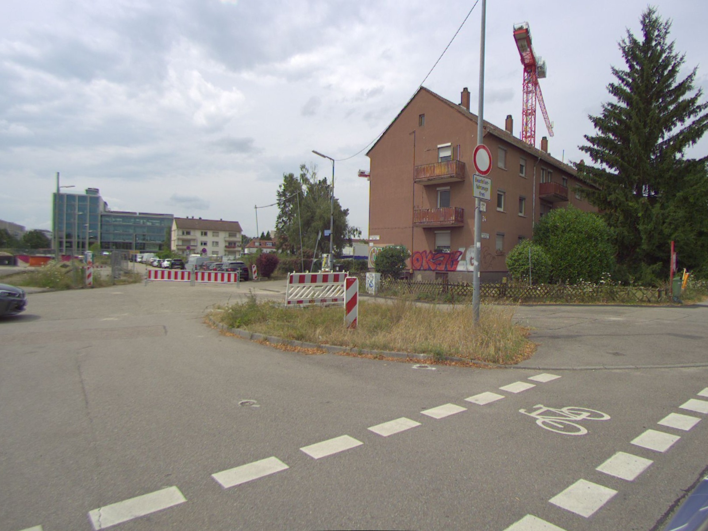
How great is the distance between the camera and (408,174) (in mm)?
30577

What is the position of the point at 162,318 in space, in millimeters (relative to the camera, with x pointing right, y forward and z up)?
(-5111, 11931, -1372)

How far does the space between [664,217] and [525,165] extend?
990cm

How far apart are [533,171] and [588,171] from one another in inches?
150

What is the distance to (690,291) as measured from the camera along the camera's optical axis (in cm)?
1837

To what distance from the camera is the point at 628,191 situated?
29.5 metres

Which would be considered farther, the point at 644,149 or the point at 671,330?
the point at 644,149

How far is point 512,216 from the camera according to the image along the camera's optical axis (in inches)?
1170

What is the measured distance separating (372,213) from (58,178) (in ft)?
104

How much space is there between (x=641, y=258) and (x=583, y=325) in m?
23.4

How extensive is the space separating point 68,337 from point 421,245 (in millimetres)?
23330

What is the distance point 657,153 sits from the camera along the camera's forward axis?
2924cm

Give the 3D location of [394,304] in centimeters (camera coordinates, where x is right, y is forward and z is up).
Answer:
(81, 885, -76)

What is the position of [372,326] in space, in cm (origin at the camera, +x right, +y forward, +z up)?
(36, 859, -114)

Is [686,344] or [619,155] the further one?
[619,155]

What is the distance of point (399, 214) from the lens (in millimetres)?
31119

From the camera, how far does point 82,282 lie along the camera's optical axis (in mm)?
24773

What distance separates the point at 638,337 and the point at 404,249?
17.5 metres

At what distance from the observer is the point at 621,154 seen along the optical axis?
28.6 metres

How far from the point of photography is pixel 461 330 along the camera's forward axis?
24.7 ft

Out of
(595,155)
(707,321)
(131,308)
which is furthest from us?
(595,155)

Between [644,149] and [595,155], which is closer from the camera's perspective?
[644,149]

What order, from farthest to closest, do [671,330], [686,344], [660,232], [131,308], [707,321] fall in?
[660,232]
[131,308]
[707,321]
[671,330]
[686,344]
